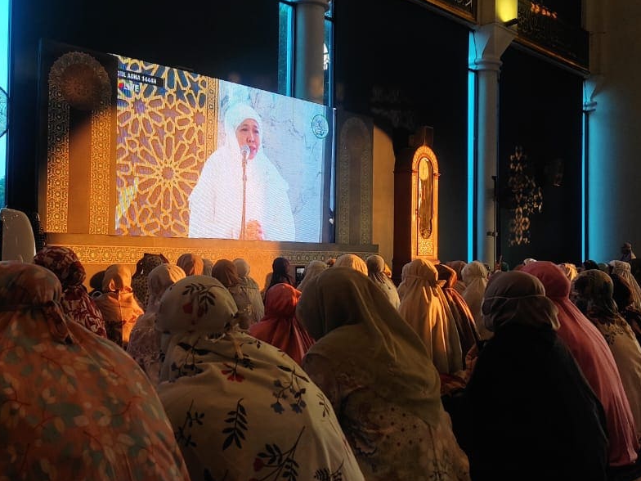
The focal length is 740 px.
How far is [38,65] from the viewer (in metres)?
4.95

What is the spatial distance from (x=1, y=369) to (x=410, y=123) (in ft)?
27.4

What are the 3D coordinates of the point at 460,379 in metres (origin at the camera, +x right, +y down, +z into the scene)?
(0.70, 0.69, 3.75)

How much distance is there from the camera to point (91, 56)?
5.22m

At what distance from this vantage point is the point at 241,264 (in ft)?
15.7

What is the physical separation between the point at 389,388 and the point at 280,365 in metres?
0.49

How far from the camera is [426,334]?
3.87m

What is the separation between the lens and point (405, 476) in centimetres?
183

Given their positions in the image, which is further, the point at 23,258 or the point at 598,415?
the point at 23,258

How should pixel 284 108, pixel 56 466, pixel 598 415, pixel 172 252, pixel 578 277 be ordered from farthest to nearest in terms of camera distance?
pixel 284 108
pixel 172 252
pixel 578 277
pixel 598 415
pixel 56 466

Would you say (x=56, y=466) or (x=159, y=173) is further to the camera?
(x=159, y=173)

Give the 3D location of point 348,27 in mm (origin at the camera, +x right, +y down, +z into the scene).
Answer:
(308, -2368, 8231)

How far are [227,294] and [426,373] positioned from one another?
653 mm

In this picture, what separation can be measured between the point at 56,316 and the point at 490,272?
24.8 ft

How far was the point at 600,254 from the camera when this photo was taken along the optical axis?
40.8 feet

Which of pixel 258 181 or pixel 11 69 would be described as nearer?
pixel 11 69

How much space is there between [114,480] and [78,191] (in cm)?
440

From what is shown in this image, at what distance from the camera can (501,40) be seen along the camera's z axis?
9.97 meters

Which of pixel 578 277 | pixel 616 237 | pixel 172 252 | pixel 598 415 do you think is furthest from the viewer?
pixel 616 237

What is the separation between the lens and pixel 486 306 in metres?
2.34

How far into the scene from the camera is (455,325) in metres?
4.12

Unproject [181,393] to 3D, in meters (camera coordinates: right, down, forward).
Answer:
(-0.26, 0.29, 1.37)

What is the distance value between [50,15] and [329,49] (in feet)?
11.2
